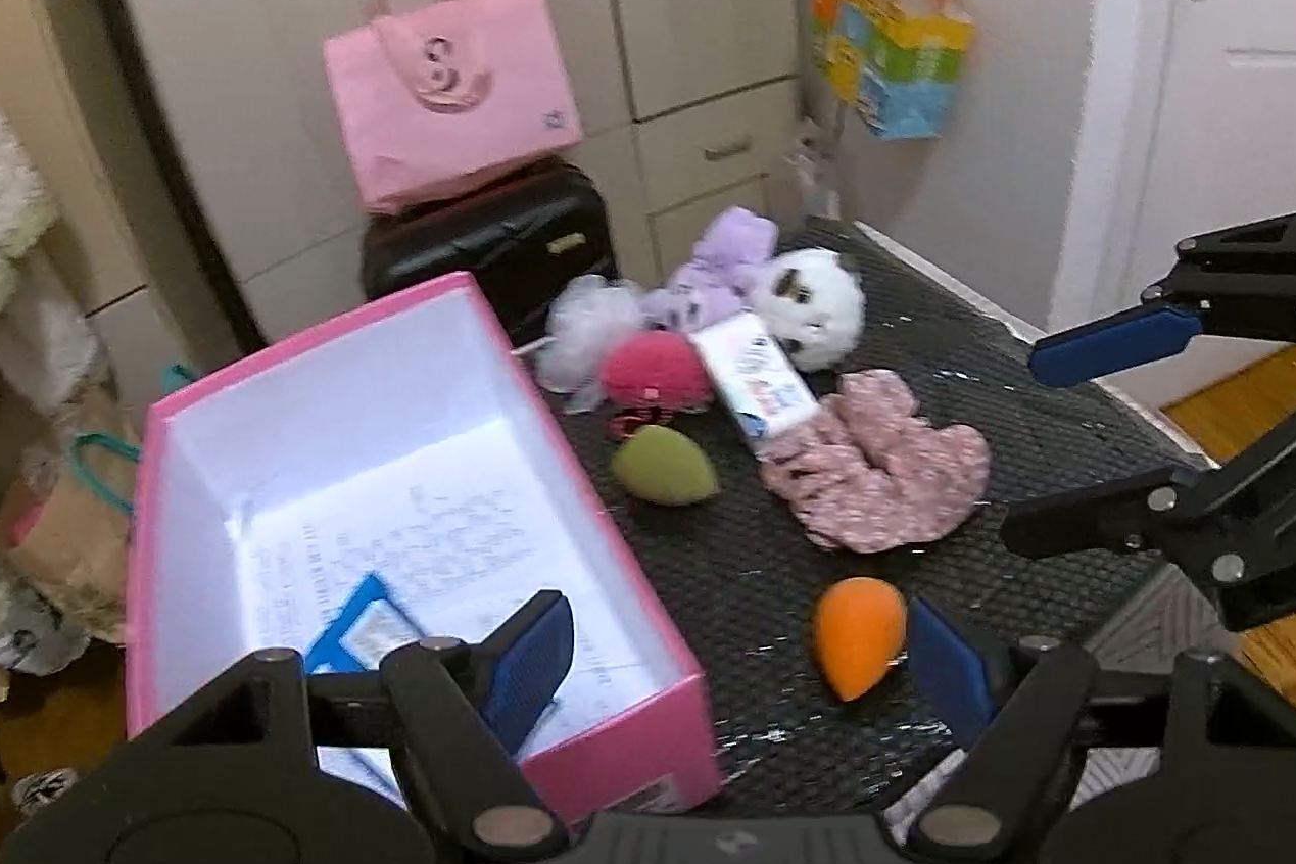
Prompt: What's the green egg-shaped sponge's width? No need to be exact. Reply in plain English.
Response: From the image, the width of the green egg-shaped sponge is estimated at 2 inches.

Prompt: What distance separates the black suitcase from the camera? No need to be exact. Reply in plain English.
Response: The black suitcase appears at a camera distance of 39 inches.

